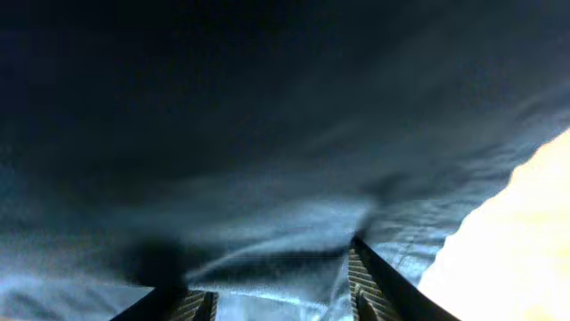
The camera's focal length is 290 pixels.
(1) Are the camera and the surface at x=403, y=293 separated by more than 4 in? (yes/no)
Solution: no
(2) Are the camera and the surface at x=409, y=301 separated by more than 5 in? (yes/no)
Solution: no
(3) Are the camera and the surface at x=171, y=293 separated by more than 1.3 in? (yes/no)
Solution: yes
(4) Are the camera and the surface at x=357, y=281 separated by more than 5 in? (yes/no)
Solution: no
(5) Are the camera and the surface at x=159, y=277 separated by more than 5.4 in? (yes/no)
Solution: no
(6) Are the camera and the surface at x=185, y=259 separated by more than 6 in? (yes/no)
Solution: no
